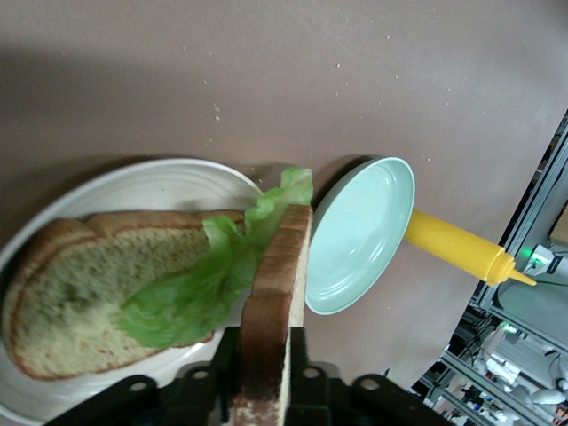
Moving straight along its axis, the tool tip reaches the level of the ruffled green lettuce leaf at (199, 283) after 70 mm.
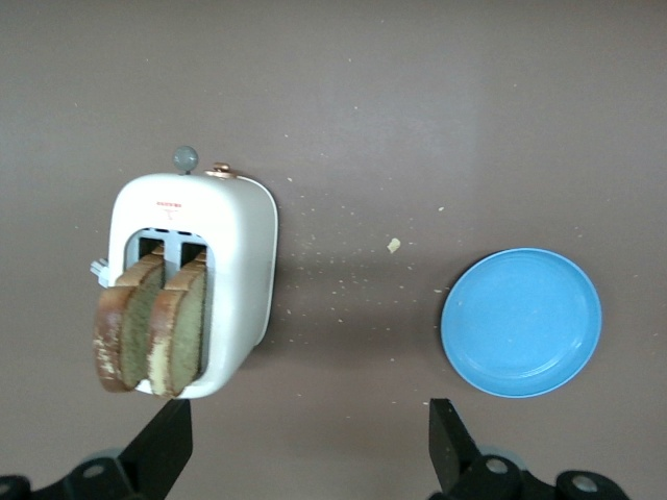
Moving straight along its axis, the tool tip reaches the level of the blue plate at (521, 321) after 356 mm.
